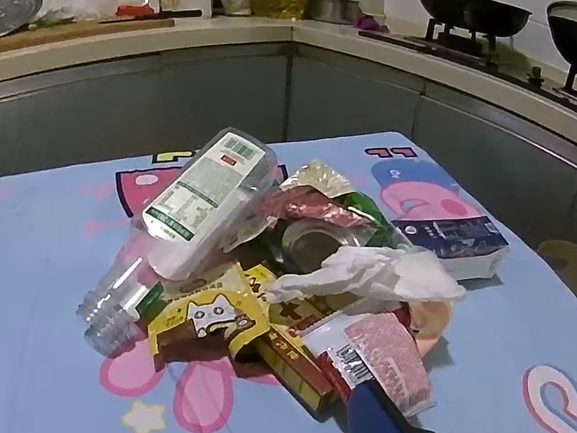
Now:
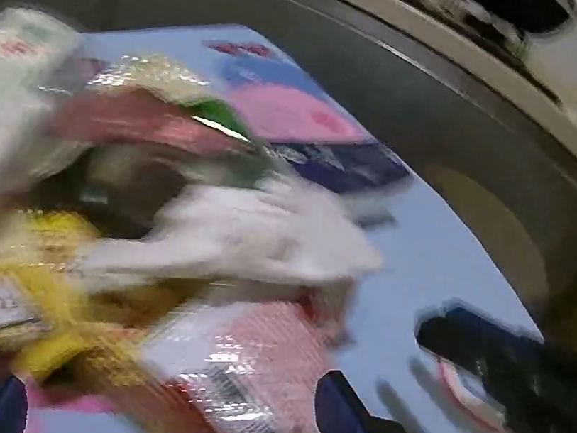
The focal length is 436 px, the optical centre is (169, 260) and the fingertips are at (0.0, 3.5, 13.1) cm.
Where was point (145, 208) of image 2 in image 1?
[309, 263]
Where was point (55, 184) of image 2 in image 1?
[251, 247]
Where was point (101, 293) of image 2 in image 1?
[280, 305]
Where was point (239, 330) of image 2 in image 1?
[362, 328]
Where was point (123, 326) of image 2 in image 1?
[293, 328]
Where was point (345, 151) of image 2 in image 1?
[451, 225]
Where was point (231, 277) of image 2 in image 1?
[357, 295]
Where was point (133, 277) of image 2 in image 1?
[297, 292]
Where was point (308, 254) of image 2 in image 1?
[403, 283]
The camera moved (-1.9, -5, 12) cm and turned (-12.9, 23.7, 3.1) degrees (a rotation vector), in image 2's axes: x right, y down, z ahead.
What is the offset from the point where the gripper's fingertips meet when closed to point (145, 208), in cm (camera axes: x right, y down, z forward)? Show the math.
In image 1: (309, 263)
Lens distortion: small
With the camera's turn undone = (309, 263) rotated by (12.9, -23.7, -3.1) degrees = (122, 161)
Disparity in y = 161 - 208 = -47 px
Pixels from centre = 161 - 260 = -99 px
Depth = (focal length * move down - pixels from centre * move ahead) / disparity = (436 * (-5) - (-99) * 12) / (-47) = (-2180 - (-1188)) / (-47) = -992 / (-47) = 21.1 cm
Right of the camera = (x - centre x) * depth / focal length = (145 - 169) * 21.1 / 436 = -1.2 cm
Down from the camera = (y - centre y) * depth / focal length = (208 - 260) * 21.1 / 436 = -2.5 cm
Offset = (right, down, depth) - fingertips = (-1.2, -2.5, 21.1) - (0.0, 3.5, 13.1) = (-1.2, -6.0, 8.0) cm
Between the fingers? no
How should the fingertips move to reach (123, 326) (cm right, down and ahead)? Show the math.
In image 1: (293, 328)
Lens distortion: small
With the camera's turn undone = (293, 328) rotated by (12.9, -23.7, -3.1) degrees = (109, 226)
Disparity in y = 226 - 326 = -100 px
Pixels from centre = 226 - 260 = -34 px
Depth = (focal length * move down - pixels from centre * move ahead) / disparity = (436 * (-5) - (-34) * 12) / (-100) = (-2180 - (-408)) / (-100) = -1772 / (-100) = 17.7 cm
Right of the camera = (x - centre x) * depth / focal length = (123 - 169) * 17.7 / 436 = -1.9 cm
Down from the camera = (y - centre y) * depth / focal length = (326 - 260) * 17.7 / 436 = 2.7 cm
Offset = (right, down, depth) - fingertips = (-1.9, 2.7, 17.7) - (0.0, 3.5, 13.1) = (-1.9, -0.8, 4.6) cm
Between the fingers? no
